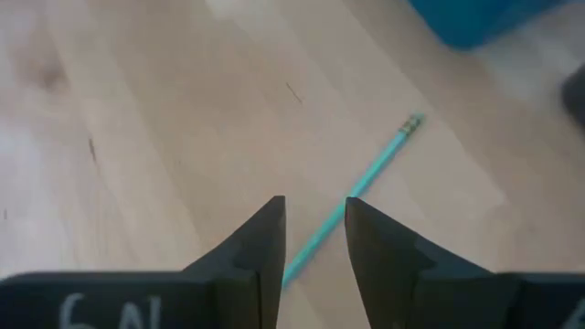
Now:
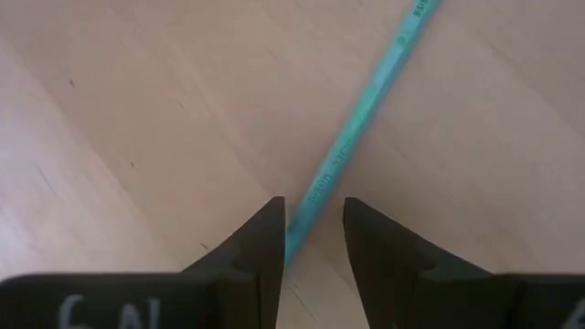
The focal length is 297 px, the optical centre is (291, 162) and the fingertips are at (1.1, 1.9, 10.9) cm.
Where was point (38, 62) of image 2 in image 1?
[164, 146]
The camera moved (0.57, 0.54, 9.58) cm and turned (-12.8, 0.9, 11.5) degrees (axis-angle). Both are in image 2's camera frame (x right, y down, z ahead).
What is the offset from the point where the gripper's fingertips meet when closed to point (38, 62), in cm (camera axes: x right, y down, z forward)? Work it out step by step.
Same point in image 1: (164, 146)
Lens distortion: small
Corrected for the turn = (164, 146) rotated by (12.8, -0.9, -11.5) degrees = (147, 105)
Parallax in x = 147 - 38 = 109 px
Pixels from centre = 147 - 291 = -144 px
Depth = (focal length × move right - pixels from centre × move ahead) / parallax = (297 × 0.57 - (-144) × 9.58) / 109 = (169.29 - (-1379.52)) / 109 = 1548.81 / 109 = 14.2 cm
Right of the camera ≈ -12.3 cm
Down from the camera ≈ -4.8 cm
Offset = (right, down, depth) - fingertips = (-12.3, -4.8, 14.2) - (1.1, 1.9, 10.9) = (-13.4, -6.7, 3.3) cm
Between the fingers? no
